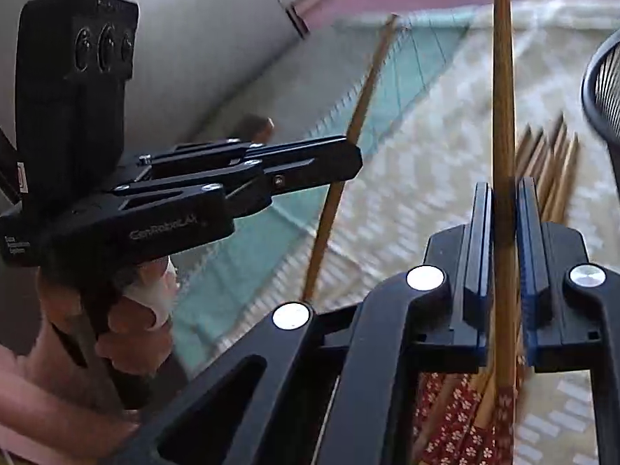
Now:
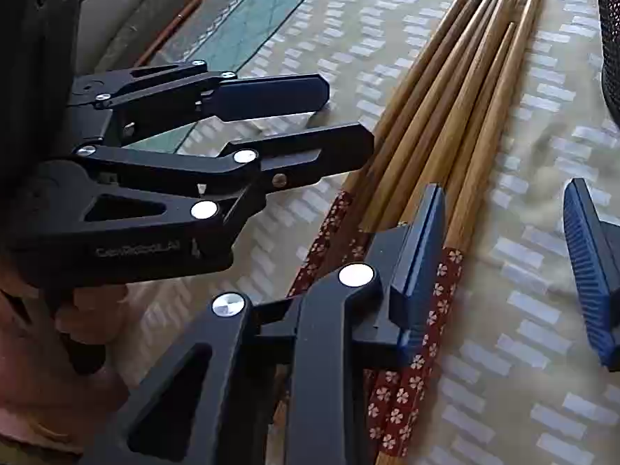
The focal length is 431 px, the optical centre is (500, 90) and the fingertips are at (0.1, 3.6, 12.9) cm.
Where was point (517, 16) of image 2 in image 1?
[558, 175]
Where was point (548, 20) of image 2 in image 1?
[583, 178]
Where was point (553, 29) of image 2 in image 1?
[587, 186]
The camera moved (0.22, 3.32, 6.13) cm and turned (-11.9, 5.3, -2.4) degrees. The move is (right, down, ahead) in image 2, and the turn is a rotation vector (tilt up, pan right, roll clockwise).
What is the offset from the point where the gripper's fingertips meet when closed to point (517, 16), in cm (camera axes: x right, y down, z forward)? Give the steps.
In image 1: (558, 175)
Lens distortion: small
Corrected for the turn = (558, 175) rotated by (11.9, -5.3, 2.4) degrees = (515, 86)
Parallax in y = 86 - 16 = 70 px
Pixels from centre = 86 - 90 = -4 px
Depth = (focal length * move down - pixels from centre * move ahead) / parallax = (431 * 3.32 - (-4) * 6.13) / 70 = (1430.92 - (-24.52)) / 70 = 1455.44 / 70 = 20.8 cm
Right of the camera = (x - centre x) * depth / focal length = (517 - 500) * 20.8 / 431 = 0.8 cm
Down from the camera = (y - centre y) * depth / focal length = (16 - 90) * 20.8 / 431 = -3.6 cm
Offset = (right, down, depth) - fingertips = (0.8, -3.6, 20.8) - (0.1, 3.6, 12.9) = (0.7, -7.2, 7.9) cm
Is that point where the fingertips would close? no
